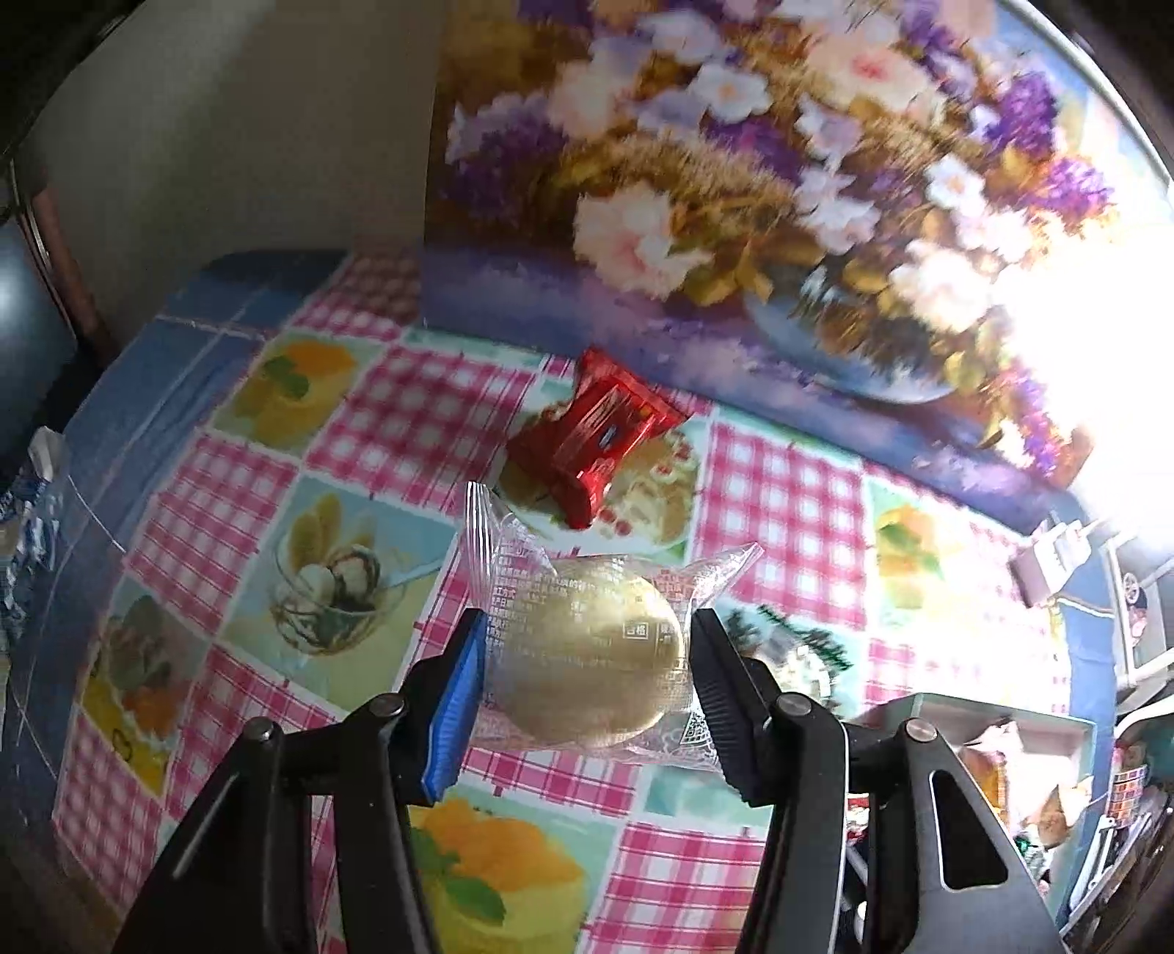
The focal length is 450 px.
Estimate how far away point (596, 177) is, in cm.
22.2
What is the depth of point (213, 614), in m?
0.20
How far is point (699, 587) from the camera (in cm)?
14.8
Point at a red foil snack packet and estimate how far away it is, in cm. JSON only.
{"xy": [595, 448], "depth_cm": 22.7}
